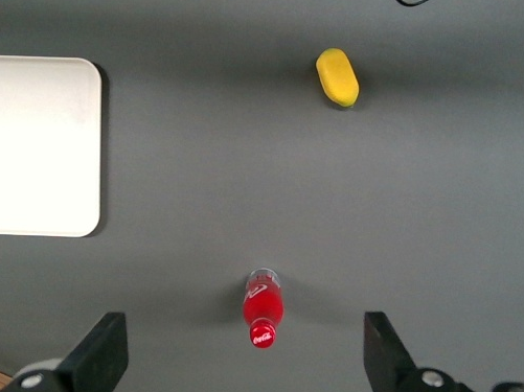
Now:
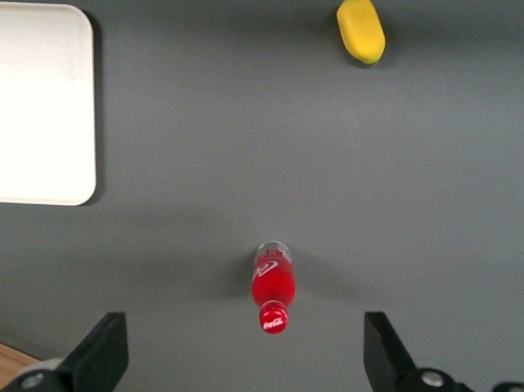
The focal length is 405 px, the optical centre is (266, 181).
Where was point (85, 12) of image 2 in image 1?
[95, 64]
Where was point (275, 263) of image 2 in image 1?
[265, 286]
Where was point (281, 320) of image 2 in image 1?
[270, 335]
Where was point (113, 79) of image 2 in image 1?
[118, 122]
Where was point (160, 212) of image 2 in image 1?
[158, 242]
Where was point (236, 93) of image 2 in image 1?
[229, 133]
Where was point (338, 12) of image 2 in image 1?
[317, 62]
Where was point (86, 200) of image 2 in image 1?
[89, 232]
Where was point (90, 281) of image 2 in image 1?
[91, 309]
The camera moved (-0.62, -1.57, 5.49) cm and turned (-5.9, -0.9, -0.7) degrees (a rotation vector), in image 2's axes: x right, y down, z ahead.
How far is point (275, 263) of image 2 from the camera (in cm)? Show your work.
Same point in image 1: (265, 286)
Lens distortion: small
Without the rotation = (265, 286) rotated by (5.9, 0.9, 0.7) degrees = (270, 243)
Disparity in y = 243 - 263 = -20 px
Pixels from centre = 243 - 181 = 62 px
Depth = (focal length × move down - pixels from centre × move ahead) / disparity = (405 × (-1.57) - 62 × 5.49) / (-20) = (-635.85 - 340.38) / (-20) = -976.23 / (-20) = 48.8 cm
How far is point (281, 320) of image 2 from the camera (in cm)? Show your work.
Same point in image 1: (270, 335)
Lens distortion: small
Without the rotation = (270, 335) rotated by (5.9, 0.9, 0.7) degrees = (275, 289)
Disparity in y = 289 - 320 = -31 px
Pixels from centre = 289 - 181 = 108 px
Depth = (focal length × move down - pixels from centre × move ahead) / disparity = (405 × (-1.57) - 108 × 5.49) / (-31) = (-635.85 - 592.92) / (-31) = -1228.77 / (-31) = 39.6 cm
